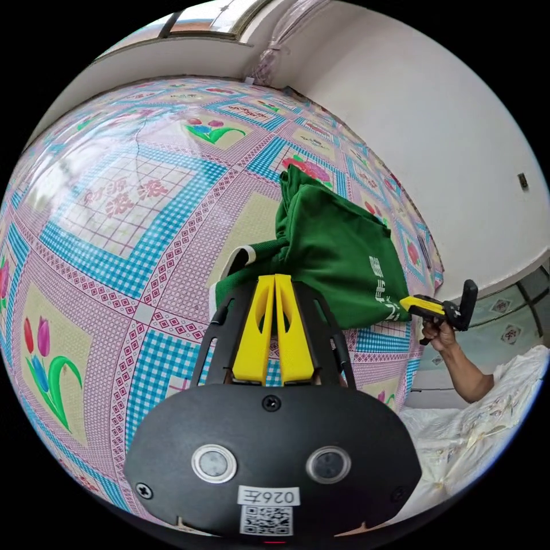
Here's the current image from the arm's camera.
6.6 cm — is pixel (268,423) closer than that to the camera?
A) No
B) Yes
B
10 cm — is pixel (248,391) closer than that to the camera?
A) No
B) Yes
B
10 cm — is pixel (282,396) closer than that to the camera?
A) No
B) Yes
B
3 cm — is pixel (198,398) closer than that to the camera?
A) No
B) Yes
A
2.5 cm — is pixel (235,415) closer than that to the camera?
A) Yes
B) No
B
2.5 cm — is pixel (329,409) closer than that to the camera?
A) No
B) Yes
A
